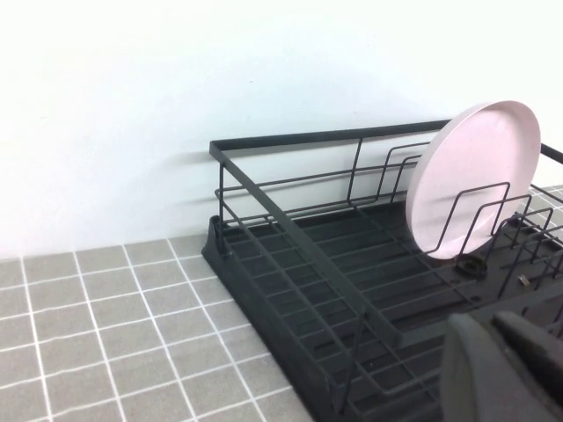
| the spot at pixel column 522, row 385 z distance from camera | 8.1 centimetres |
| the spot at pixel column 378, row 345 z distance from camera | 47.4 centimetres |
| the spot at pixel column 143, row 67 z distance from camera | 46.6 centimetres |
| the spot at pixel column 464, row 122 z distance from camera | 54.0 centimetres |
| the spot at pixel column 373, row 262 z distance from camera | 58.9 centimetres |
| the spot at pixel column 391, row 47 z distance from camera | 56.5 centimetres |
| the spot at pixel column 488, row 344 camera distance | 9.4 centimetres |
